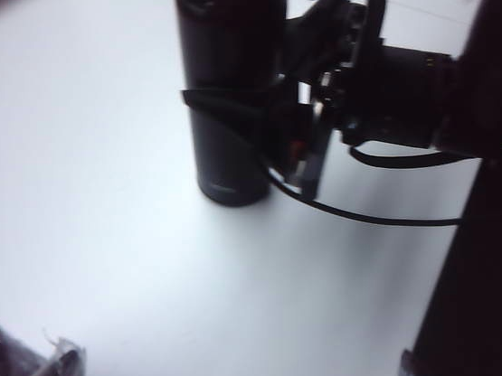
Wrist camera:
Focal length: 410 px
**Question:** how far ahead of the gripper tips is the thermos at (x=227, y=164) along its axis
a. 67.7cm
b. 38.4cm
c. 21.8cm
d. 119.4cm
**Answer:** c

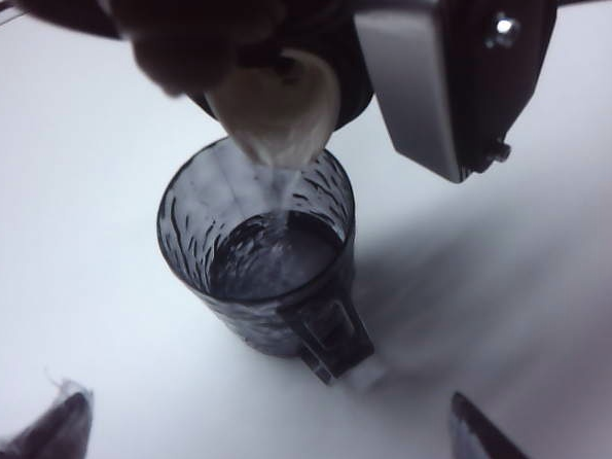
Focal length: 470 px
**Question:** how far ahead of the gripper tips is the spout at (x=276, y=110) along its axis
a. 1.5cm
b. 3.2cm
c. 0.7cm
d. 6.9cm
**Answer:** d

